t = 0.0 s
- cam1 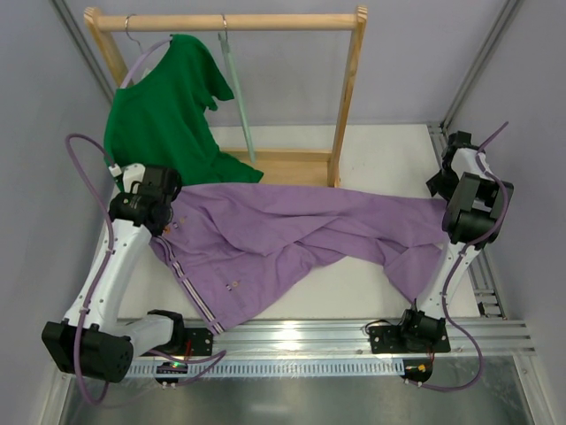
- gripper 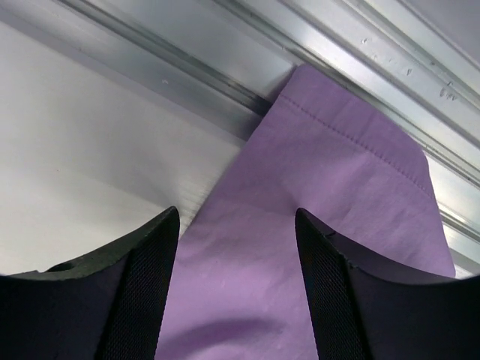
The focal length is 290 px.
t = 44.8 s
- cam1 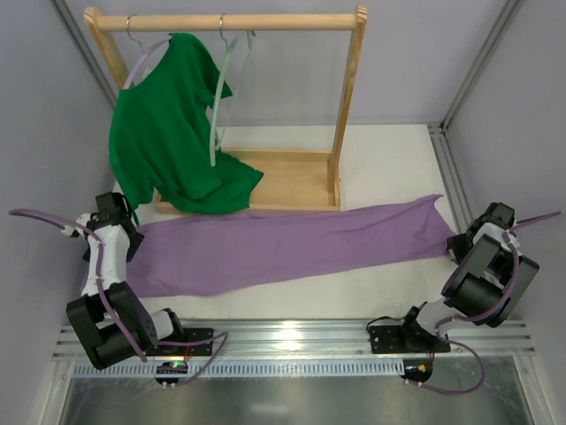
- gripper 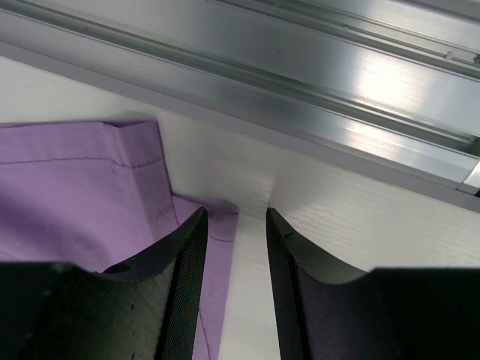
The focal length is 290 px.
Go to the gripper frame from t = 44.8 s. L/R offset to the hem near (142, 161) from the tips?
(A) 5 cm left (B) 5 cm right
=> (A) 5 cm left
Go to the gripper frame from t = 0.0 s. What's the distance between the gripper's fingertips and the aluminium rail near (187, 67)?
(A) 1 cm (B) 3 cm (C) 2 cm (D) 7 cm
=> (D) 7 cm
